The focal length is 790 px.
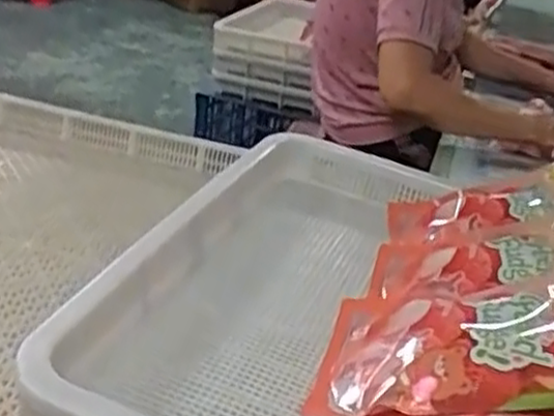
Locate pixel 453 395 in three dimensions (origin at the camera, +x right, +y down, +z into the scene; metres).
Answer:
(0.114, 0.121, 0.512)

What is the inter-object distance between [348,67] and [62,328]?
911mm

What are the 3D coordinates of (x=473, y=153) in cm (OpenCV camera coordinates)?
(31.0, -8.6, 124.1)

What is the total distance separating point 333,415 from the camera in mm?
539

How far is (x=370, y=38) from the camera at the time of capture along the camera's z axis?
1247 millimetres

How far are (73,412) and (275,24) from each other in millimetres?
1910

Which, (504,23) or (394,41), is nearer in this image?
(394,41)

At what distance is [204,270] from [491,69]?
100.6 cm

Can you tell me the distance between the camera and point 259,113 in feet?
6.754

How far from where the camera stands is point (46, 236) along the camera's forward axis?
823 millimetres

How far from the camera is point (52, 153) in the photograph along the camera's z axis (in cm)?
101.6

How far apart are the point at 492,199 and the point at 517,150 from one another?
487 mm

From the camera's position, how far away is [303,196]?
0.844 meters

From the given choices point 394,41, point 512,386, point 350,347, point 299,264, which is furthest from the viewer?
point 394,41

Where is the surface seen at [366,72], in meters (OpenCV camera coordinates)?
(0.147, -0.224, 1.304)

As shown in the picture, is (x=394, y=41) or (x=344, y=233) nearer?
(x=344, y=233)

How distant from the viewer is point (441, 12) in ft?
4.469

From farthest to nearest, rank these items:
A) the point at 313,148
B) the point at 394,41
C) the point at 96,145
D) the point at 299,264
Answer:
the point at 394,41 > the point at 96,145 > the point at 313,148 > the point at 299,264

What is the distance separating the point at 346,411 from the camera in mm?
537

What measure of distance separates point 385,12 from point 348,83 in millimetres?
170

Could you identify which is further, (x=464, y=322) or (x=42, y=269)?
(x=42, y=269)

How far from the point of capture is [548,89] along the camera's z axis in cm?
144.1

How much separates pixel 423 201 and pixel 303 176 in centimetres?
13.1
